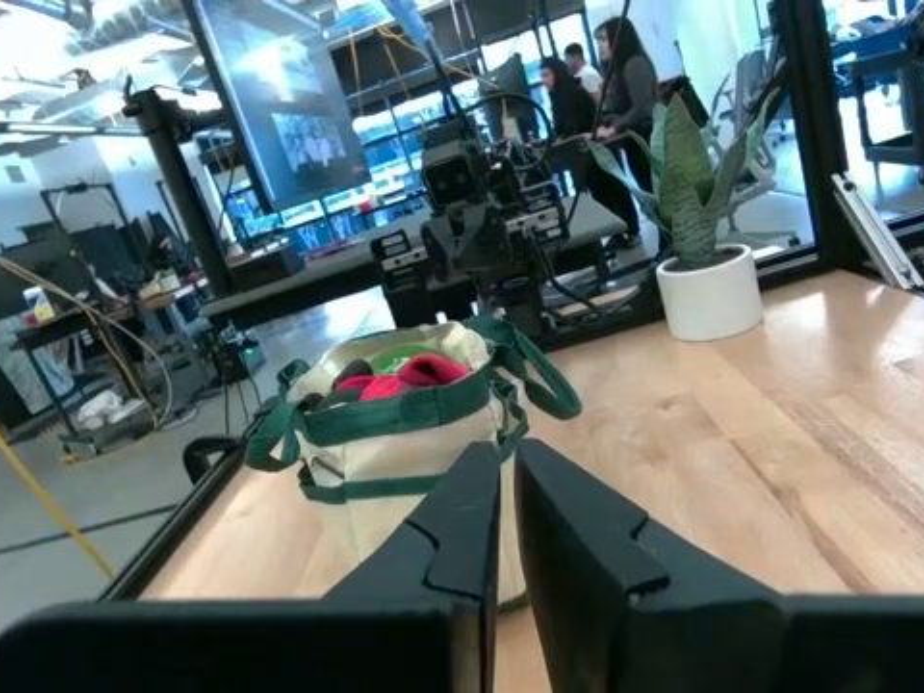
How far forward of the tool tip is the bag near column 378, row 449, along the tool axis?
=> Approximately 187 millimetres.
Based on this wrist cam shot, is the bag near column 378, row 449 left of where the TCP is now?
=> Yes.
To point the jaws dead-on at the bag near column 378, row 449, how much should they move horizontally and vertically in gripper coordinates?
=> 42 millimetres left, then 100 millimetres down.
